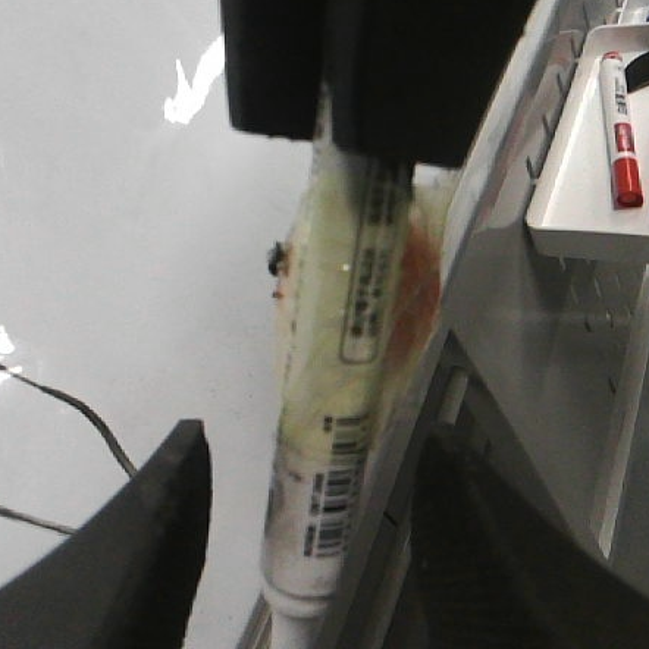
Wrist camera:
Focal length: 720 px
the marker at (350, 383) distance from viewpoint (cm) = 10.9
